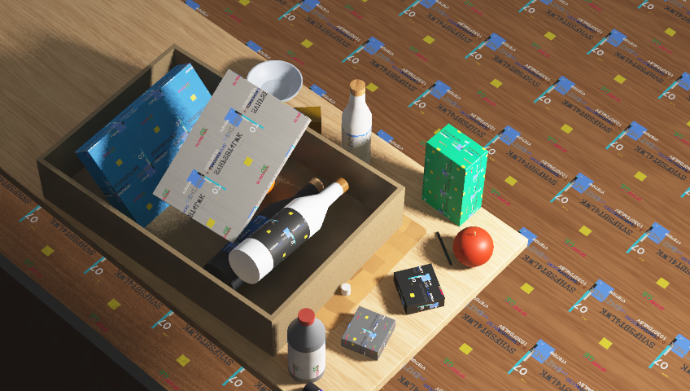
the box at [368, 333] distance from lens = 10.3ft
depth to the bowl at [277, 79] = 11.6ft
nearer item, the spot at pixel [422, 2] vs the spot at pixel [189, 233] = the spot at pixel [189, 233]
the bottle at [283, 234] range from camera = 10.3ft
depth of the spot at pixel [236, 260] = 10.2ft
range the bowl at [277, 79] to the box at [368, 333] = 2.2ft
